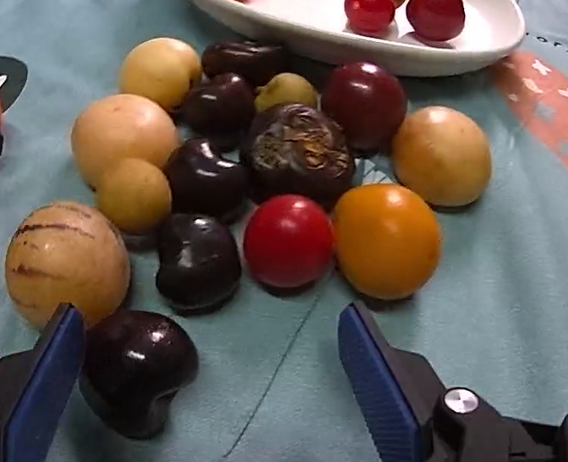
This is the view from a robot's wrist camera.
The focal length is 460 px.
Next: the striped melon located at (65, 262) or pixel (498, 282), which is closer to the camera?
the striped melon located at (65, 262)
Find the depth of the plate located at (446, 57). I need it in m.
approximately 0.208 m
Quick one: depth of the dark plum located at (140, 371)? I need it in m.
approximately 0.108 m
